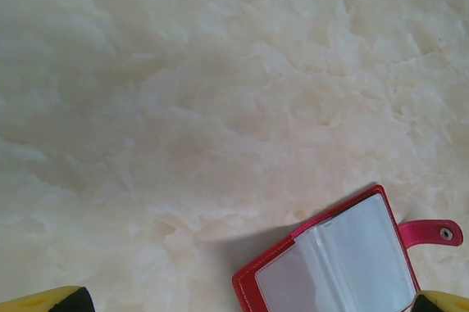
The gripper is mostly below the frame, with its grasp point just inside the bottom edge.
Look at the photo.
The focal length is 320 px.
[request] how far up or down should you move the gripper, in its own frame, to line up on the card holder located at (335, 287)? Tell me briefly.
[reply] It's 9.4 centimeters down in the gripper's frame.
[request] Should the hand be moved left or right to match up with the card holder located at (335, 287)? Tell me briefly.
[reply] Right for the card holder located at (335, 287).
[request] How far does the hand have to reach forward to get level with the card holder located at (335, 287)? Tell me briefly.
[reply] Estimated 10.7 centimeters.
